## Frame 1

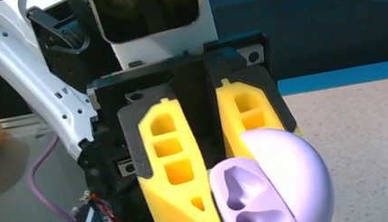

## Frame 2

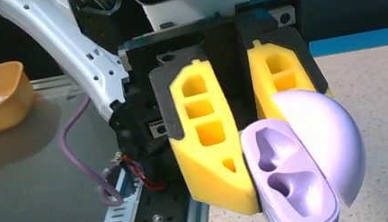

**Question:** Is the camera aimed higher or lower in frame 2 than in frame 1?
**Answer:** lower

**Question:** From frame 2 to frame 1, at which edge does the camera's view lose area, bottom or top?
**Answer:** bottom

